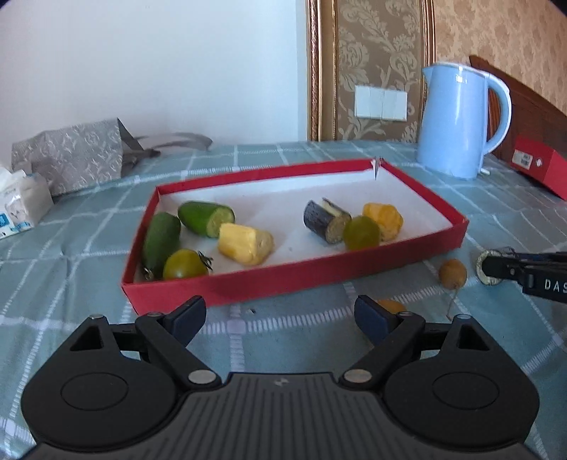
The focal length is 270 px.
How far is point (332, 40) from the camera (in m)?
0.53
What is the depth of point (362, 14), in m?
0.50
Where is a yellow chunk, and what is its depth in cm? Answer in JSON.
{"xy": [245, 245], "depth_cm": 21.4}
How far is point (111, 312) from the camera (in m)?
0.18
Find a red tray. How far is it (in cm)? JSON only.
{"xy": [270, 198], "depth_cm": 33.0}
